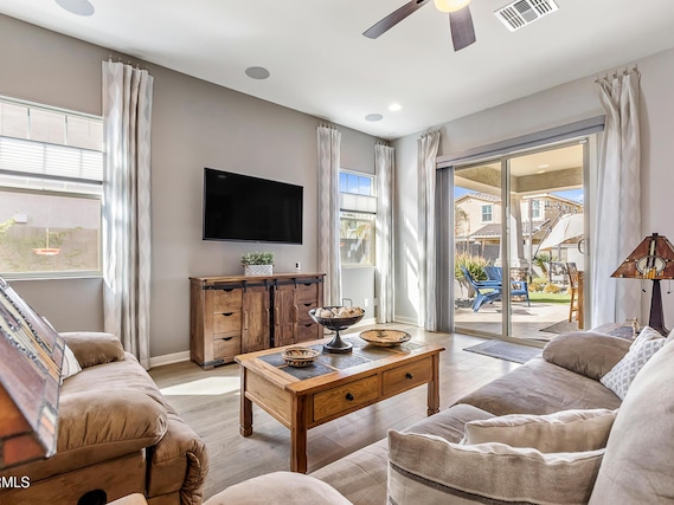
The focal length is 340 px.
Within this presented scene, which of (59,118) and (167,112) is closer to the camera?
(59,118)

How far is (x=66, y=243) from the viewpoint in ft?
9.47

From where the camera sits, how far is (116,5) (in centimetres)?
246

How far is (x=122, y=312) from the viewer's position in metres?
3.00

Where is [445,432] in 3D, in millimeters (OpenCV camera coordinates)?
(385, 640, 1229)

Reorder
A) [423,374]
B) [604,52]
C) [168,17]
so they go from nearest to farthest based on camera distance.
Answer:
[423,374]
[168,17]
[604,52]

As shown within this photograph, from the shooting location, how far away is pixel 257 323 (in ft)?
11.6

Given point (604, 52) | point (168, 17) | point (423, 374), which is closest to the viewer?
point (423, 374)

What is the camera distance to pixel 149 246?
3153 mm

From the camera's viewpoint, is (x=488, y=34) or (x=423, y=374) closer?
(x=423, y=374)

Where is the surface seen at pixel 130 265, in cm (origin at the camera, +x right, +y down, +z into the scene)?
(-188, 12, 304)

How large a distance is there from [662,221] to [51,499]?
4.58 metres

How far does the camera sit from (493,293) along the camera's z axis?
461 cm

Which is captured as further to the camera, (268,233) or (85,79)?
(268,233)

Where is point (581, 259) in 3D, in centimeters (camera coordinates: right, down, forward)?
(270, 8, 389)

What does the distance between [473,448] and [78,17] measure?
3.71 metres

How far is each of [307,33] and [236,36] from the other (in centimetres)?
61

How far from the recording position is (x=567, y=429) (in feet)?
2.43

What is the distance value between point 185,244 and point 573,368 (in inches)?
132

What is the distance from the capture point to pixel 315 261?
462 cm

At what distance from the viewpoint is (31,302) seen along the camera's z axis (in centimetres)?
268

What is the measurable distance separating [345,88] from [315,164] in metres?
1.11

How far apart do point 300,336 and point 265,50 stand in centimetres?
291
